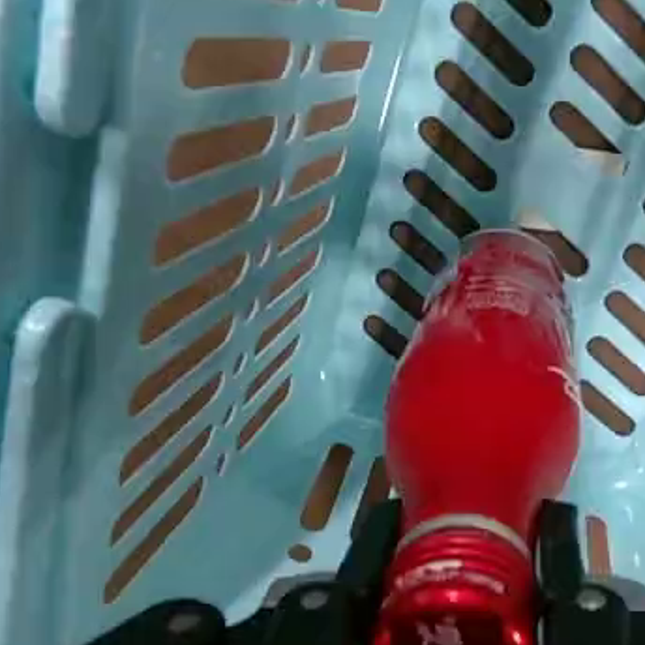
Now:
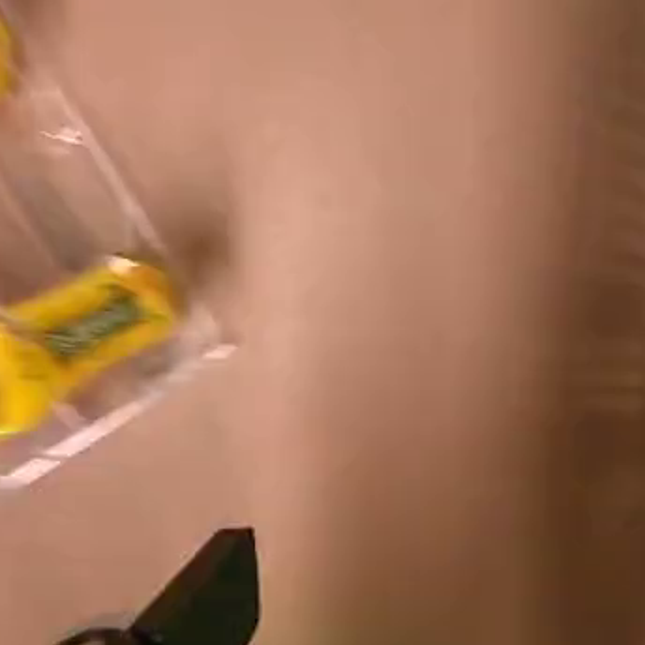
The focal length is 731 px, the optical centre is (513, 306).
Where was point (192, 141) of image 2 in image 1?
out of view
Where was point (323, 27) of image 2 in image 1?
out of view
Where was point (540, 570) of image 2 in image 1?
hidden
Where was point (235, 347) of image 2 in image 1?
out of view
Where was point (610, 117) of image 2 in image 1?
out of view
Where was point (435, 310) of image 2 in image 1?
out of view
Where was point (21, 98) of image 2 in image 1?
out of view
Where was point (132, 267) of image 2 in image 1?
out of view
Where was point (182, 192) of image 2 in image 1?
out of view
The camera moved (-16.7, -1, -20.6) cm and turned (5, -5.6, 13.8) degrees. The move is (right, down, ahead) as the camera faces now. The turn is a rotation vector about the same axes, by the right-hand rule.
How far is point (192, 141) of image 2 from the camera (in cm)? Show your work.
Match in image 1: out of view, so can't triangulate
Depth by eye ≈ 48.6 cm
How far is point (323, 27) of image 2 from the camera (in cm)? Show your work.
Match in image 1: out of view, so can't triangulate
Depth by eye ≈ 46.3 cm
